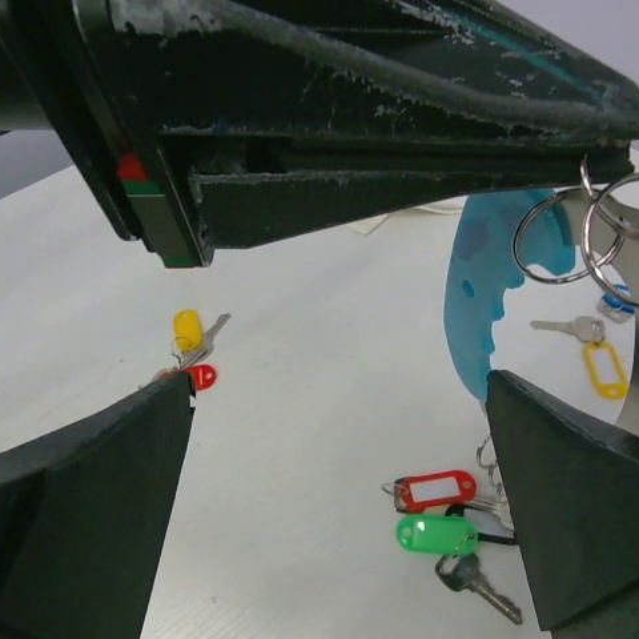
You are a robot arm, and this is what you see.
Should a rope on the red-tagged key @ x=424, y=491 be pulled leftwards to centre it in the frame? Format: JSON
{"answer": "yes"}

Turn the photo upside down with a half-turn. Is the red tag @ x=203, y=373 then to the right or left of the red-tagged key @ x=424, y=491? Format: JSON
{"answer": "right"}

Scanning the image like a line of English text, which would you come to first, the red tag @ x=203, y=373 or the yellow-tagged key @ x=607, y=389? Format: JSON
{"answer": "the red tag"}

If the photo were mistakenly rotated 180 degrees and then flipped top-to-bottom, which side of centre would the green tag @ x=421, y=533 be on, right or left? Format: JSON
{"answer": "left"}

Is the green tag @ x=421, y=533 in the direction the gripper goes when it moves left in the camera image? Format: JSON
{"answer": "no"}

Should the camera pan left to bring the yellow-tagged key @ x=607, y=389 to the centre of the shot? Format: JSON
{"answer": "no"}

